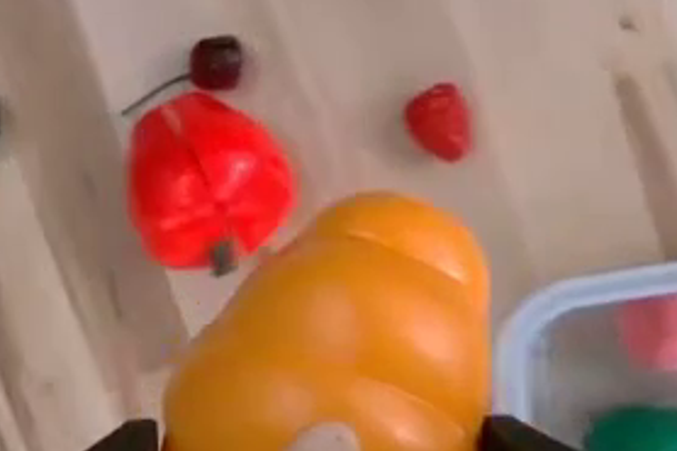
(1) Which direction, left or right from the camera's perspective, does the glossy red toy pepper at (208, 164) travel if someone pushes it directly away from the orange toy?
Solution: Left
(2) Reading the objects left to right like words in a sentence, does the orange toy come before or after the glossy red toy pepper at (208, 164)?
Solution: After
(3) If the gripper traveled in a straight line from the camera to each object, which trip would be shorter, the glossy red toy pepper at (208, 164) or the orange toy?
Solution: The orange toy
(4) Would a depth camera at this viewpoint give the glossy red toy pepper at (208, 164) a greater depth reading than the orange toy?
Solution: Yes
